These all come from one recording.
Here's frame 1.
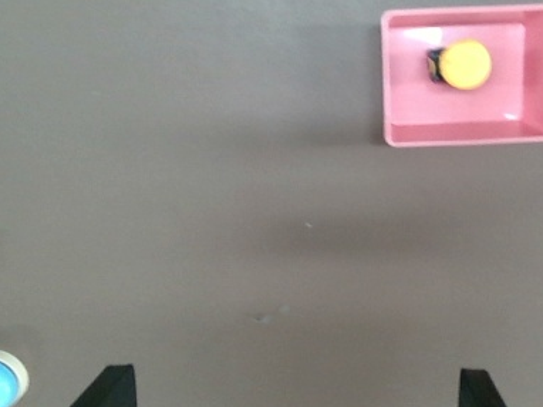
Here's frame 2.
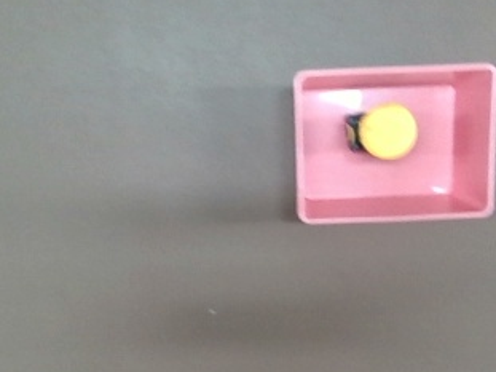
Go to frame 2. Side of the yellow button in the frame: right.
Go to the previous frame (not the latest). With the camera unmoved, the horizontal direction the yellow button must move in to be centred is left.
